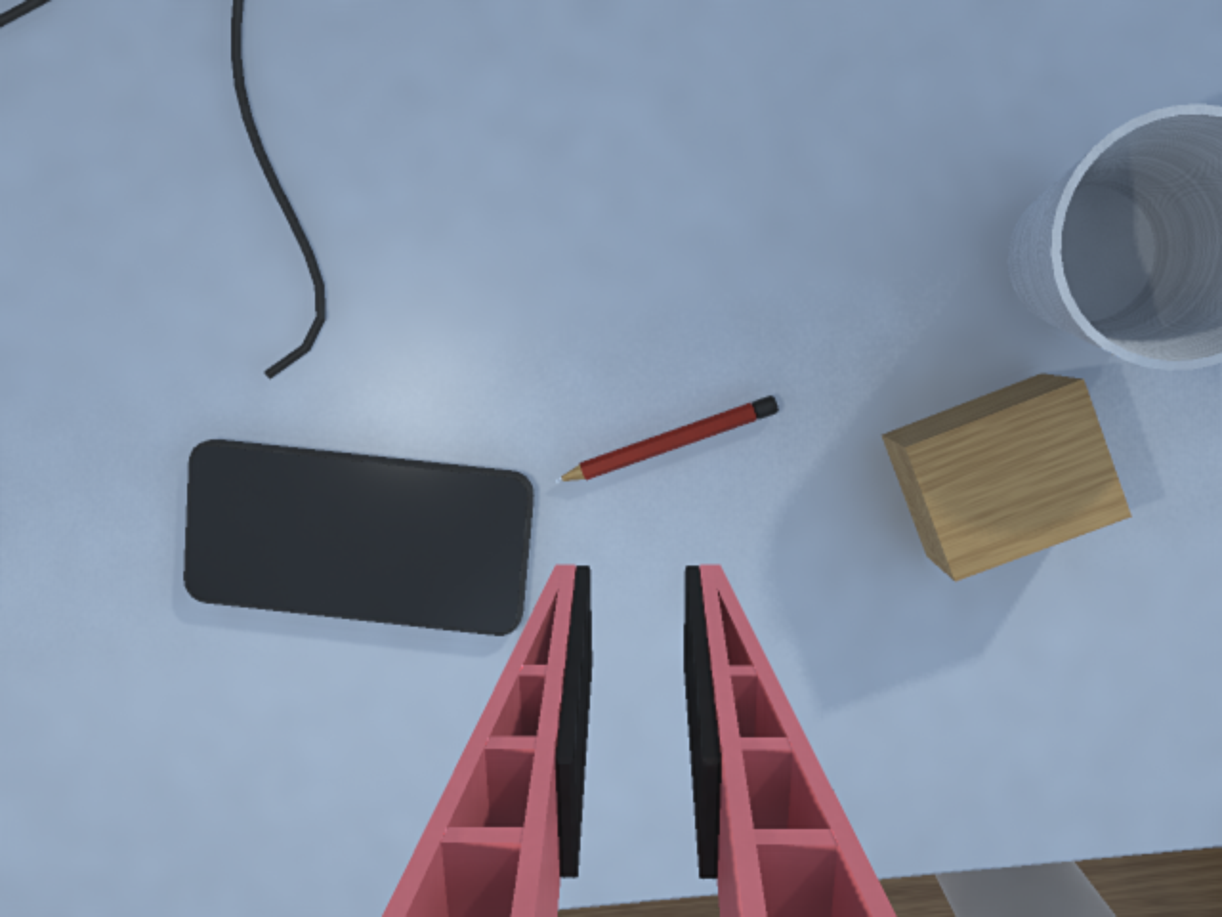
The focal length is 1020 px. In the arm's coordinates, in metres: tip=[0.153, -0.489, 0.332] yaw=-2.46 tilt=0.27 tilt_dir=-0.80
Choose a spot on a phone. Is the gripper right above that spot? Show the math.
Phone: pixel (358, 537)
Going straight down, the gripper lands at: (653, 416)
Error right in the picture: about -0.121 m
Error up in the picture: about -0.049 m
Picture right, in the arm's axes = (cos(yaw), sin(yaw)) = (cos(-2.46), sin(-2.46)) = (-0.777, -0.630)
Picture up, in the arm's axes = (-sin(yaw), cos(yaw)) = (0.630, -0.777)
Move = error right * picture right + error up * picture up = -0.121 * (-0.777, -0.630) + (-0.049) * (0.630, -0.777) = (0.063, 0.114) m
Target = tip + move = (0.153, -0.489) + (0.063, 0.114) = (0.216, -0.375) m
Length of the move = sqrt(0.063^2 + 0.114^2) = 0.130 m
Lined up (within 0.02 m)? 0.130 >= 0.02, so no
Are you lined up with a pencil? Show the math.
Pencil: pixel (673, 440)
Going straight down, the gripper lands at: (653, 416)
Error right in the picture: about 0.008 m
Error up in the picture: about -0.009 m
Picture right, in the arm's axes = (cos(yaw), sin(yaw)) = (cos(-2.46), sin(-2.46)) = (-0.777, -0.630)
Picture up, in the arm's axes = (-sin(yaw), cos(yaw)) = (0.630, -0.777)
Move = error right * picture right + error up * picture up = 0.008 * (-0.777, -0.630) + (-0.009) * (0.630, -0.777) = (-0.012, 0.002) m
Target = tip + move = (0.153, -0.489) + (-0.012, 0.002) = (0.141, -0.487) m
Length of the move = sqrt((-0.012)^2 + 0.002^2) = 0.012 m
Lined up (within 0.02 m)? 0.012 < 0.02, so yes
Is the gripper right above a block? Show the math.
Block: pixel (1007, 474)
Going straight down, the gripper lands at: (653, 416)
Error right in the picture: about 0.129 m
Error up in the picture: about -0.017 m
Picture right, in the arm's axes = (cos(yaw), sin(yaw)) = (cos(-2.46), sin(-2.46)) = (-0.777, -0.630)
Picture up, in the arm's axes = (-sin(yaw), cos(yaw)) = (0.630, -0.777)
Move = error right * picture right + error up * picture up = 0.129 * (-0.777, -0.630) + (-0.017) * (0.630, -0.777) = (-0.111, -0.068) m
Target = tip + move = (0.153, -0.489) + (-0.111, -0.068) = (0.042, -0.557) m
Length of the move = sqrt((-0.111)^2 + (-0.068)^2) = 0.130 m
Lined up (within 0.02 m)? 0.130 >= 0.02, so no
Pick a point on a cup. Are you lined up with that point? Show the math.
Cup: pixel (1133, 243)
Going straight down, the gripper lands at: (653, 416)
Error right in the picture: about 0.185 m
Error up in the picture: about 0.068 m
Picture right, in the arm's axes = (cos(yaw), sin(yaw)) = (cos(-2.46), sin(-2.46)) = (-0.777, -0.630)
Picture up, in the arm's axes = (-sin(yaw), cos(yaw)) = (0.630, -0.777)
Move = error right * picture right + error up * picture up = 0.185 * (-0.777, -0.630) + 0.068 * (0.630, -0.777) = (-0.101, -0.169) m
Target = tip + move = (0.153, -0.489) + (-0.101, -0.169) = (0.052, -0.658) m
Length of the move = sqrt((-0.101)^2 + (-0.169)^2) = 0.197 m
Lined up (within 0.02 m)? 0.197 >= 0.02, so no
